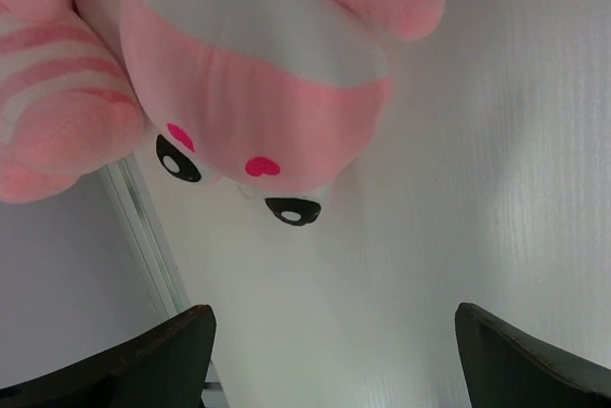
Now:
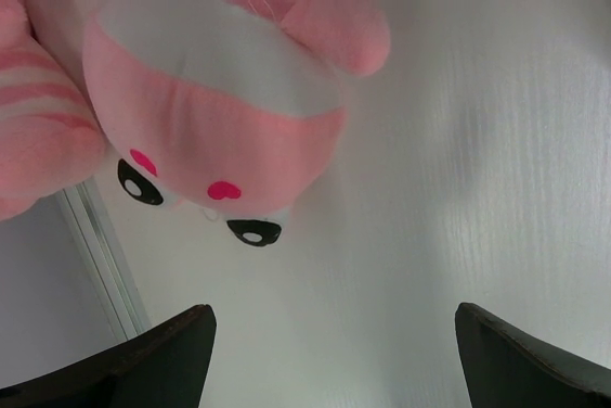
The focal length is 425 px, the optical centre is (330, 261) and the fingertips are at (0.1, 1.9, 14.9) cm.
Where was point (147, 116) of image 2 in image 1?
[184, 88]
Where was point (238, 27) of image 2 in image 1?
out of view
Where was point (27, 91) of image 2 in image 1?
[68, 66]
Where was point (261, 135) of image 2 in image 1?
[300, 106]
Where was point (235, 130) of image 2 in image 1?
[273, 102]
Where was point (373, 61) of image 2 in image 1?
[424, 22]
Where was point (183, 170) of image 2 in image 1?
[220, 146]
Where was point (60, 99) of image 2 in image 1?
[99, 73]
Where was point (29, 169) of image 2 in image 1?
[70, 145]
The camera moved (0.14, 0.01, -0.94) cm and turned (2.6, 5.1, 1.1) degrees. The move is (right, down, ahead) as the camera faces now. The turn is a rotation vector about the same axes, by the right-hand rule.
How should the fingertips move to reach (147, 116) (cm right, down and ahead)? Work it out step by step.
Match in image 1: (184, 88)
Lens distortion: small
Without the rotation = (184, 88) rotated by (-2.6, -5.1, -1.1) degrees = (140, 108)
Shift in y = 108 - 116 = -8 px, too small to triangulate
Depth by eye: about 16.3 cm
Right of the camera = (x - centre x) * depth / focal length = (147 - 330) * 16.3 / 425 = -7.0 cm
Down from the camera = (y - centre y) * depth / focal length = (116 - 261) * 16.3 / 425 = -5.6 cm
Offset = (right, down, depth) - fingertips = (-7.0, -5.6, 16.3) - (0.1, 1.9, 14.9) = (-7.1, -7.5, 1.4) cm
Between the fingers? no
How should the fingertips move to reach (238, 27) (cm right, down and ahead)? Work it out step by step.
Match in image 1: out of view, so can't triangulate
Depth by eye: about 15.6 cm
Right of the camera = (x - centre x) * depth / focal length = (238 - 330) * 15.6 / 425 = -3.4 cm
Down from the camera = (y - centre y) * depth / focal length = (27 - 261) * 15.6 / 425 = -8.6 cm
Offset = (right, down, depth) - fingertips = (-3.4, -8.6, 15.6) - (0.1, 1.9, 14.9) = (-3.5, -10.5, 0.7) cm
Between the fingers? no
